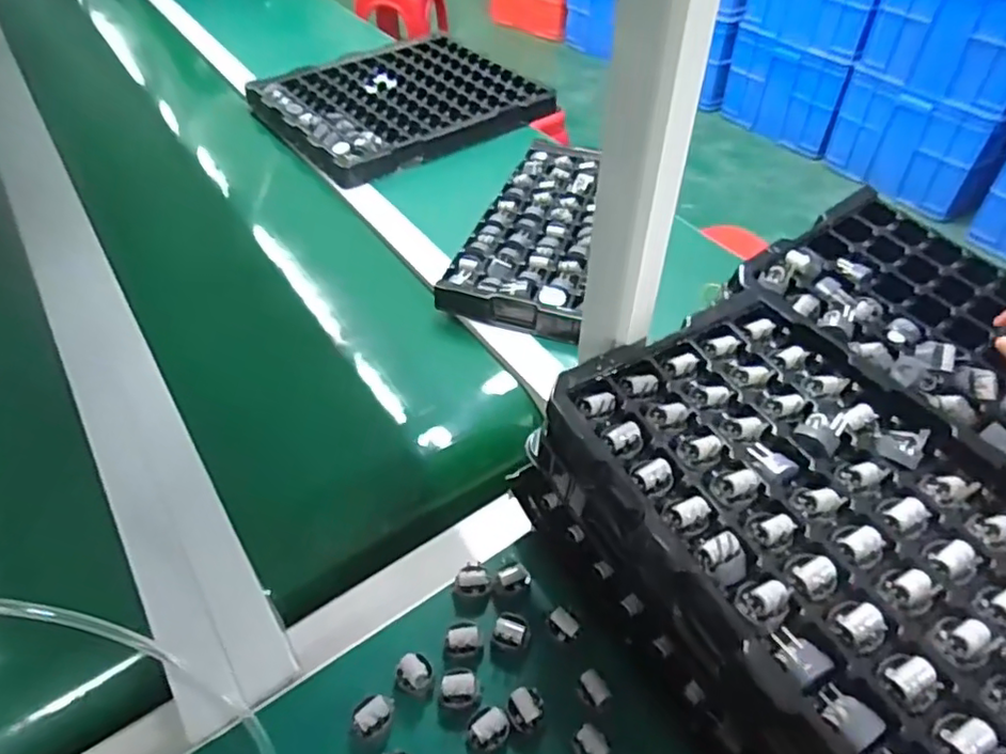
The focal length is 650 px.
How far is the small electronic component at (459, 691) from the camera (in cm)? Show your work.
Edges: (439, 689), (479, 689)
True span ≈ 2.8 cm
Span in the image = 479 − 439 = 40 px
Depth = focal length × true span / span in the image = 650 × 2.8 / 40 = 45.5 cm
